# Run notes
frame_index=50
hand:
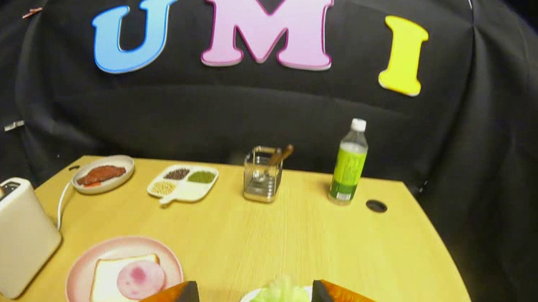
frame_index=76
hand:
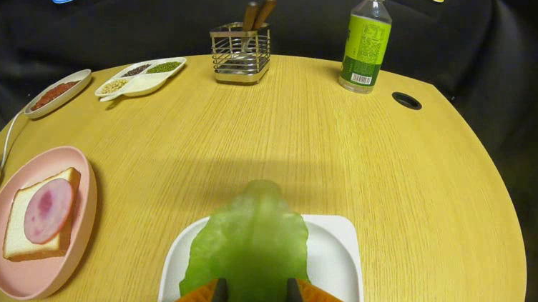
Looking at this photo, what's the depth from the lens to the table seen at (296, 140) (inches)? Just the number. 10.5
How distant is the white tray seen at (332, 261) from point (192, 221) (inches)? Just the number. 4.8
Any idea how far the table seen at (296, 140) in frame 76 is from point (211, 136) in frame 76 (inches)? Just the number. 3.9
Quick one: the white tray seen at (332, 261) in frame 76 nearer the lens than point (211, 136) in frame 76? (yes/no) yes
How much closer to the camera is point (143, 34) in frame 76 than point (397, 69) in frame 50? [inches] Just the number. 4.8
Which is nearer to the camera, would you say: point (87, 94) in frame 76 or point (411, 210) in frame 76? point (411, 210) in frame 76
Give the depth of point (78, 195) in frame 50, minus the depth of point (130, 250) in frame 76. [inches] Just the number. 12.8
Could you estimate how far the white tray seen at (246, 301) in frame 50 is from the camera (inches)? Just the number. 10.1
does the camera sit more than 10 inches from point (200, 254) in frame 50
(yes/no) yes
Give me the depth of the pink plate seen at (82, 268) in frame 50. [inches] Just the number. 9.6
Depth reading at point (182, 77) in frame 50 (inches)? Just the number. 25.5
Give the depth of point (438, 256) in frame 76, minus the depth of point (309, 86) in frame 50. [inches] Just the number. -19.7
